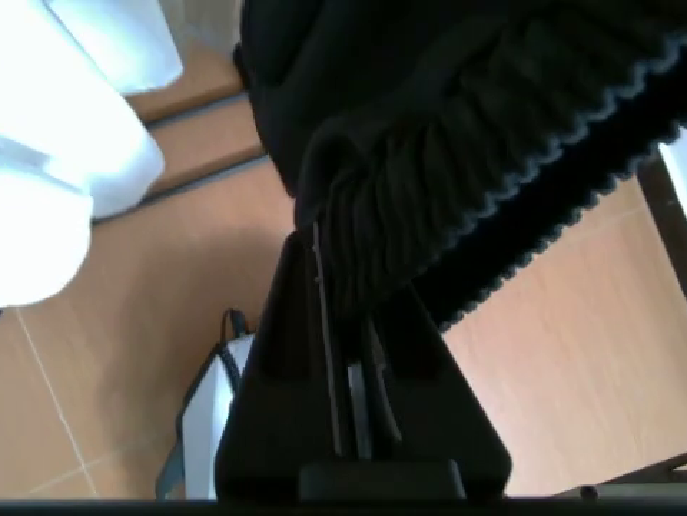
[request] Is it the surface at 140,293 or the surface at 674,328 that's closer to the camera?
A: the surface at 674,328 B: the surface at 140,293
[reply] B
[request] I want to know how far the surface at 219,50 is from the camera.
A: 1143 mm B: 1701 mm C: 2533 mm
[reply] A
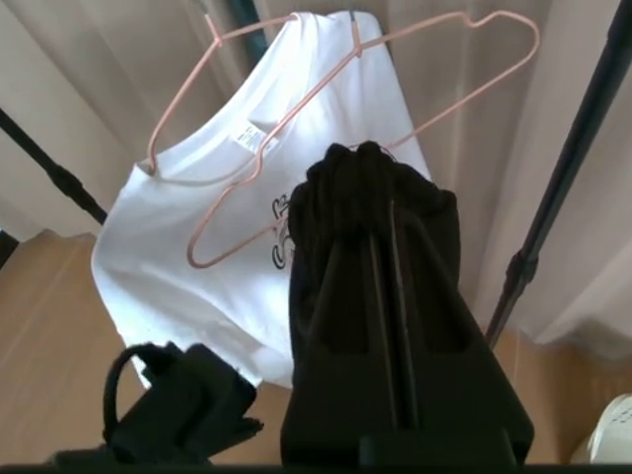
[request] Is it the surface at 77,67 or the surface at 12,426 that's closer to the camera?
A: the surface at 77,67 B: the surface at 12,426
[reply] A
[request] I want to know how far the surface at 529,51 is from the camera.
A: 491 mm B: 704 mm
[reply] A
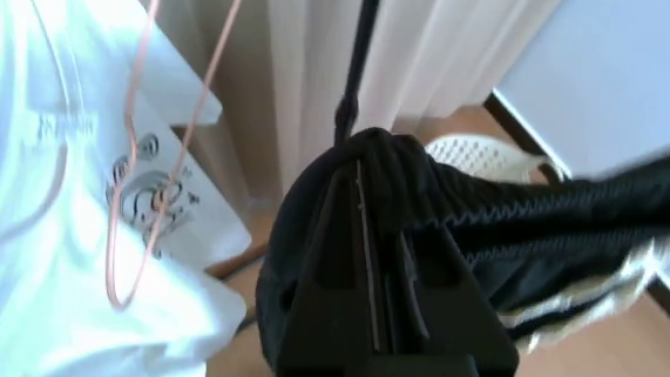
[request] Is it the surface at 93,222 or the surface at 590,39 that's closer to the camera?
A: the surface at 93,222 B: the surface at 590,39
[reply] A
[request] I want to know how far the surface at 309,54 is from the camera.
A: 403 mm B: 195 mm C: 836 mm
[reply] C
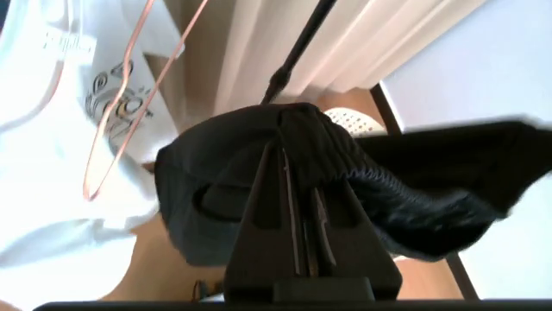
[request] Is it the surface at 392,49 or the surface at 80,272 that's closer to the camera?
A: the surface at 80,272 B: the surface at 392,49
[reply] A
[request] I want to know how far the surface at 302,81 is from the camera.
A: 2811 mm B: 1814 mm C: 1170 mm
[reply] C
